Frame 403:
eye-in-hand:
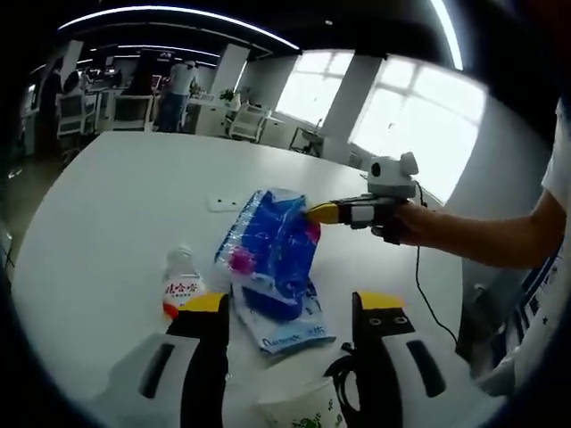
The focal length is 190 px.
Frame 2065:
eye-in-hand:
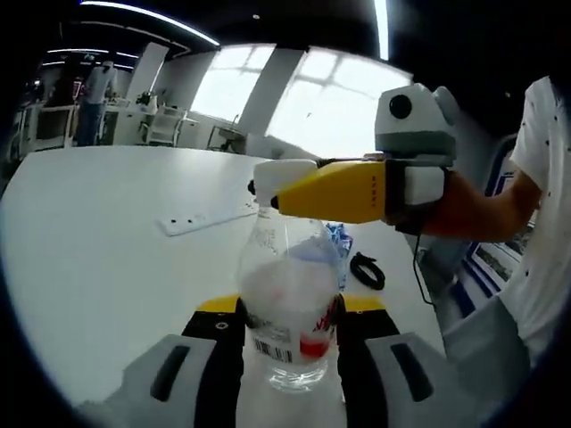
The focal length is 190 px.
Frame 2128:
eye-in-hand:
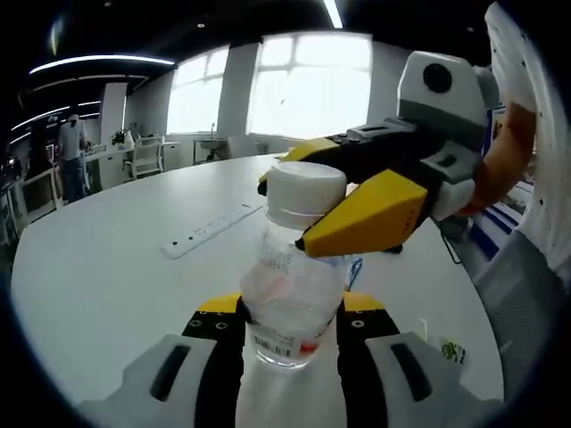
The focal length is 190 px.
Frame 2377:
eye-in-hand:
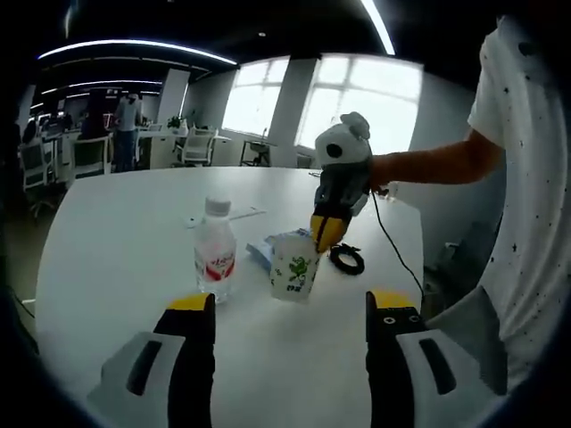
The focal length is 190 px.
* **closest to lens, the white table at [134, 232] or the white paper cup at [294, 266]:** white paper cup
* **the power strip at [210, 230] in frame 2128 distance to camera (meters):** 0.36
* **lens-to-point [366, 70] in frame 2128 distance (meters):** 1.82
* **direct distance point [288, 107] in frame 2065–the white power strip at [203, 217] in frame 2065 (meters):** 2.81
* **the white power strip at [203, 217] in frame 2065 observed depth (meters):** 0.36
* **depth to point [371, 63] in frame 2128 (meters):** 1.71
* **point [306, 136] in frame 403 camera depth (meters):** 3.00
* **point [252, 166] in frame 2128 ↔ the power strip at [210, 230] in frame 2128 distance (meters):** 0.74
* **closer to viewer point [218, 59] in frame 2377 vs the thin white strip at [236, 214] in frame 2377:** thin white strip at [236, 214] in frame 2377
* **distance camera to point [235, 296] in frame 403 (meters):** 0.21
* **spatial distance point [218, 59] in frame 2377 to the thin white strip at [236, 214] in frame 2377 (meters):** 5.06
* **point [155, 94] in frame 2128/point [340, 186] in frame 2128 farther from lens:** point [155, 94] in frame 2128
